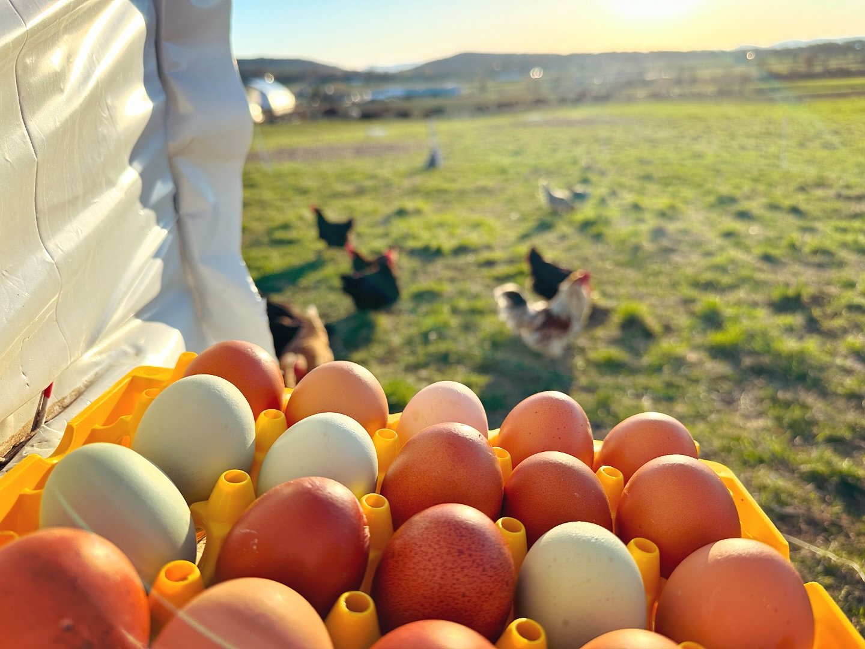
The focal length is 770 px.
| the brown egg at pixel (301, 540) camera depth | 22.1 centimetres |
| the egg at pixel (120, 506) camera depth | 22.6 centimetres |
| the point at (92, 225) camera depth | 29.2 centimetres |
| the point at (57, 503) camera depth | 22.6 centimetres |
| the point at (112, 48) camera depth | 30.6 centimetres |
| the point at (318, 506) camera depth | 22.4 centimetres |
